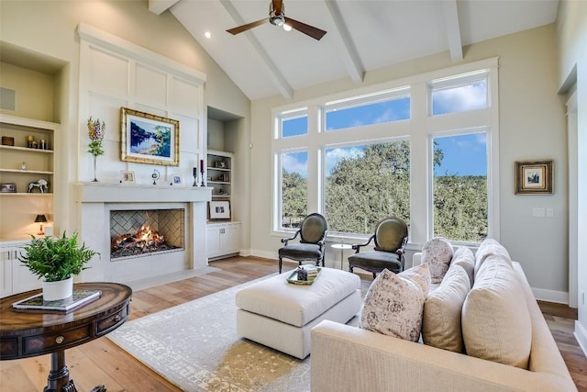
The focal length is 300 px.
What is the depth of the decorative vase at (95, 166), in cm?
423.8
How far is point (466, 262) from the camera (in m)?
2.46
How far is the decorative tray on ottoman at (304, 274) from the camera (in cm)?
291.2
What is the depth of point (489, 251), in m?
2.34
